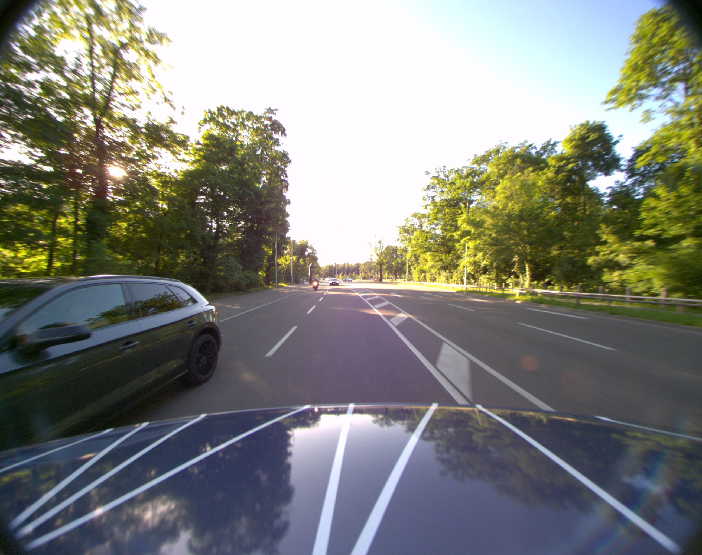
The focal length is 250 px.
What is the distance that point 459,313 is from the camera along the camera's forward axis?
35.2ft

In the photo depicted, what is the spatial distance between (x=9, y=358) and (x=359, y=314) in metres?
9.52

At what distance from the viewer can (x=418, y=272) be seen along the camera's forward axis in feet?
198

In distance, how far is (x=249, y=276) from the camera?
24366mm

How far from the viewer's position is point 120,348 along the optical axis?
2424 mm

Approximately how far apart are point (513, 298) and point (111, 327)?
18985 mm

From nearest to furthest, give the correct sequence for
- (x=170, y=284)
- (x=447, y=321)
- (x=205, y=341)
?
(x=205, y=341), (x=447, y=321), (x=170, y=284)

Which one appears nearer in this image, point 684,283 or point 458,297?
point 684,283

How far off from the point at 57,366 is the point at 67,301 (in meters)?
0.82

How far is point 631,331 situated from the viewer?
7118 millimetres

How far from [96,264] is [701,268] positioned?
26.0 meters

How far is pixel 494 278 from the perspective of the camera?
2998 cm

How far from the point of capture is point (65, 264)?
14022 millimetres

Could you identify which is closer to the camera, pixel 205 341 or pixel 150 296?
pixel 150 296

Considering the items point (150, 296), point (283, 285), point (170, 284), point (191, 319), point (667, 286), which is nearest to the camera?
point (150, 296)

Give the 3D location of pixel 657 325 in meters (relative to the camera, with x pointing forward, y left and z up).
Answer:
(7.53, -9.32, -1.38)

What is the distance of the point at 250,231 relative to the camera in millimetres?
27002

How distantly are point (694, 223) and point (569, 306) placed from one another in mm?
8848

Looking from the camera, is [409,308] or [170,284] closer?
[409,308]

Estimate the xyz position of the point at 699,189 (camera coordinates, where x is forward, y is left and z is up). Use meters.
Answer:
(14.12, -19.91, 5.20)

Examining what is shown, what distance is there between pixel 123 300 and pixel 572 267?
23411 mm

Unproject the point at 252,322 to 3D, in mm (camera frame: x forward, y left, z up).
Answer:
(9683, 3940, -1647)

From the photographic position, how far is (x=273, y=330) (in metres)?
8.09
